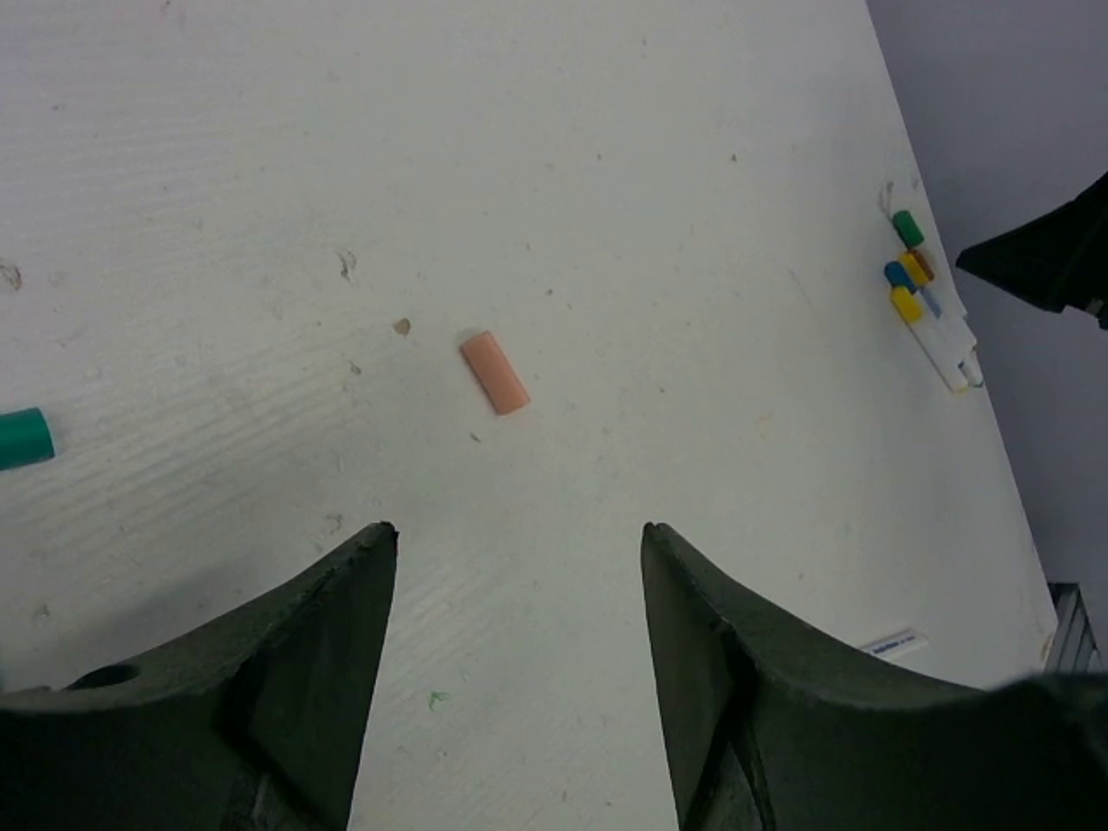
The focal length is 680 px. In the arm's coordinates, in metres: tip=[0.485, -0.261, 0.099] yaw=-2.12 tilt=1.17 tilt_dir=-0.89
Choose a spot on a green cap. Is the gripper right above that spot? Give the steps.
Green cap: pixel (25, 433)
Where the gripper would land: (369, 541)
Offset right in the image ≈ -0.091 m
Offset up in the image ≈ 0.023 m
Image right, in the arm's axes = (cos(yaw), sin(yaw)) = (cos(-2.12), sin(-2.12)) = (-0.522, -0.853)
Image up, in the arm's axes = (-sin(yaw), cos(yaw)) = (0.853, -0.522)
Move = offset right · image right + offset up · image up = -0.091 · (-0.522, -0.853) + 0.023 · (0.853, -0.522) = (0.067, 0.066) m
New position = tip + move = (0.485, -0.261) + (0.067, 0.066) = (0.552, -0.195) m
Length of the move = √(0.067² + 0.066²) = 0.094 m
Lined up (within 0.02 m)? 0.094 ≥ 0.02, so no
